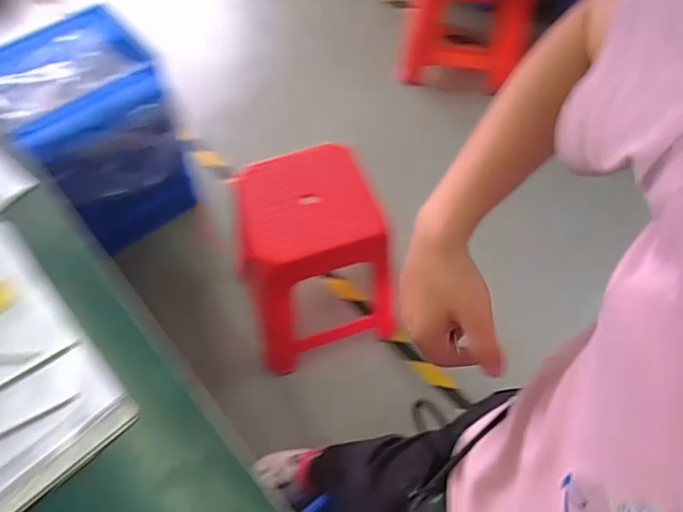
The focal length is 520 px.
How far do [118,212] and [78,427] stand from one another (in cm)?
79.2

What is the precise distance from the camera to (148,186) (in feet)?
3.997

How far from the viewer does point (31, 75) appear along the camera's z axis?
1.054 m

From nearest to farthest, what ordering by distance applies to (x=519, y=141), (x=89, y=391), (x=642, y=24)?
(x=642, y=24), (x=519, y=141), (x=89, y=391)

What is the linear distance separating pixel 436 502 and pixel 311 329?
896 mm

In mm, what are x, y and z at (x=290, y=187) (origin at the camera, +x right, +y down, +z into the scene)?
(-103, -135, 1025)

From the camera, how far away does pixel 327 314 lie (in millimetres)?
1314

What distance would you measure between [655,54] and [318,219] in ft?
2.568

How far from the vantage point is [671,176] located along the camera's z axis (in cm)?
21.9

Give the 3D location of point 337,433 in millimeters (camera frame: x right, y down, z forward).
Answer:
(-10, 377, 1105)

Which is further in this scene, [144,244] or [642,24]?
[144,244]

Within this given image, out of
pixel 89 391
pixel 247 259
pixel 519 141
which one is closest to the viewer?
pixel 519 141

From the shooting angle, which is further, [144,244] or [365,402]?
[144,244]

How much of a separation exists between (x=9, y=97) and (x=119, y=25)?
28.1 cm

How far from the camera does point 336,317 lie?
4.320ft

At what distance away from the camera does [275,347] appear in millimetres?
1159

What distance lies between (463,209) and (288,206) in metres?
0.676

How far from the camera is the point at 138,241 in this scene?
4.270ft

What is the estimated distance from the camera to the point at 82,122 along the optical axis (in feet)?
3.501

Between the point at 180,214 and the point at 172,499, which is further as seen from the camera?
the point at 180,214

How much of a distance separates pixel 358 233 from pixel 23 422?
627 mm

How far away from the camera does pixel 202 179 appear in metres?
1.462

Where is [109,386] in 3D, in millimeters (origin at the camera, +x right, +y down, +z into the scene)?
(-239, 134, 523)
